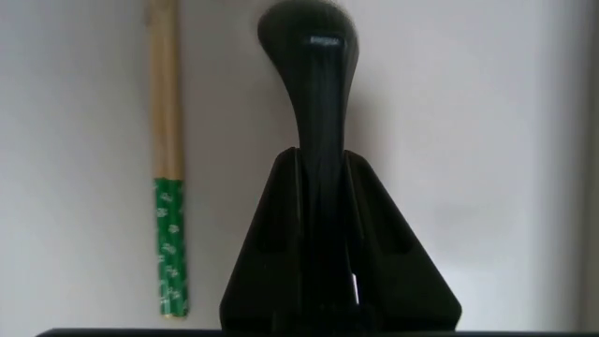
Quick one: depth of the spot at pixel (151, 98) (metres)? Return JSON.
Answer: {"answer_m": 0.179}
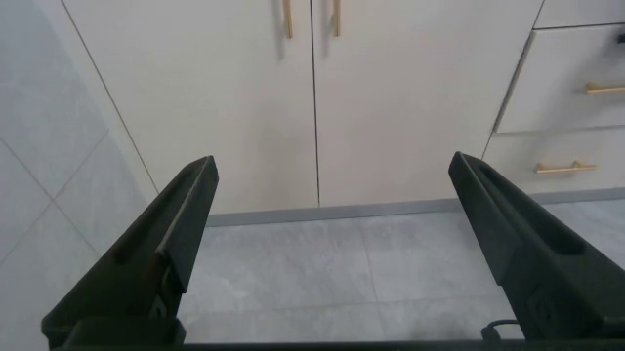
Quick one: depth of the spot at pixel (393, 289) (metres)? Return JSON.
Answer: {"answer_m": 0.782}
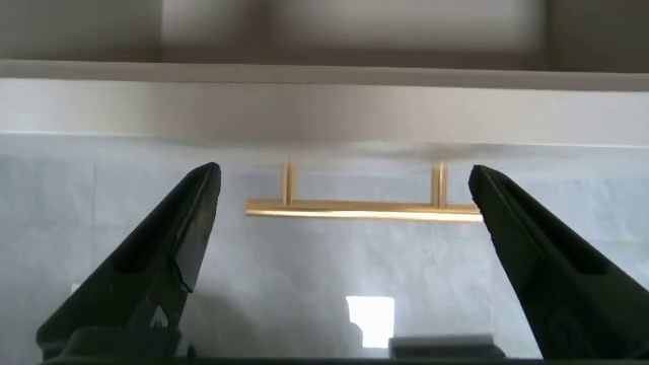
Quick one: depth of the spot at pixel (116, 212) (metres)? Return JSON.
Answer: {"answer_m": 0.648}
